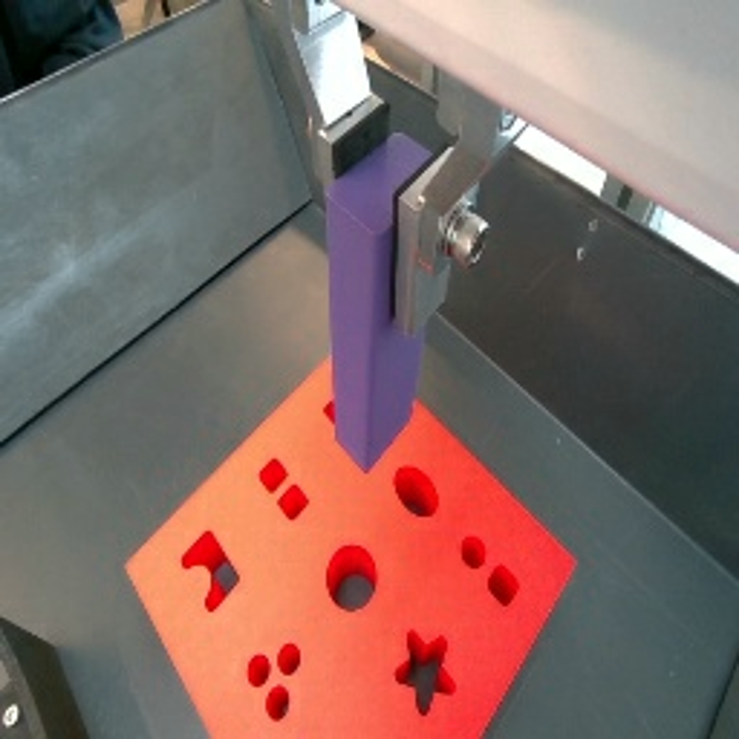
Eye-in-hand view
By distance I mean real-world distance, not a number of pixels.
Straight-line distance, the spot at <564, 215> to the spot at <200, 220>: three hundred seventy-eight millimetres.
The 3D distance between the spot at <59, 414> and the spot at <506, 186> comes to four hundred fifty-six millimetres.
From where the picture was taken, the spot at <506, 186> is about three hundred ninety-one millimetres away.
The distance from the camera to the spot at <200, 590> exceeds that to the spot at <648, 177> by two hundred forty-seven millimetres.
The depth at the spot at <59, 414> is four hundred forty-three millimetres.
Seen from the camera, the spot at <564, 215> lies at a depth of three hundred sixty-four millimetres.
From the spot at <200, 590> to the spot at <648, 177> it is three hundred twenty-one millimetres.
